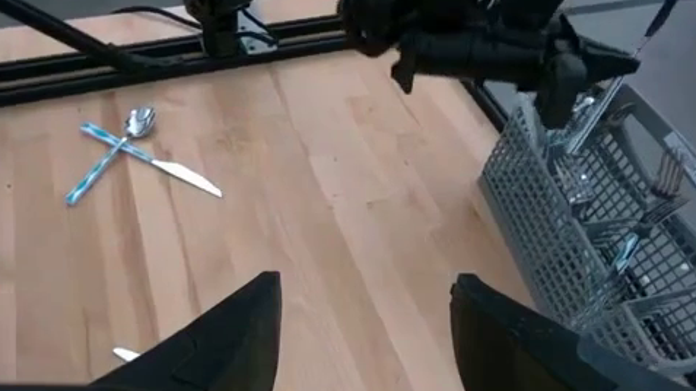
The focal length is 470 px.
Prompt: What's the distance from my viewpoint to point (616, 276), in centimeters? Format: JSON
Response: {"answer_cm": 44.4}

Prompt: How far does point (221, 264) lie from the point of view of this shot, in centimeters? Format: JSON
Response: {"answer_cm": 55.1}

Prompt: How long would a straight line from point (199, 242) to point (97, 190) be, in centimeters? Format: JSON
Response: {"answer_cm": 15.9}

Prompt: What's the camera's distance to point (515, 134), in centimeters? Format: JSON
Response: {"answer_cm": 57.8}

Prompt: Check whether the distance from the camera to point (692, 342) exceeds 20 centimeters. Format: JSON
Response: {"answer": true}

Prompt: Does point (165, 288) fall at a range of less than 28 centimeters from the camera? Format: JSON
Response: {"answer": false}

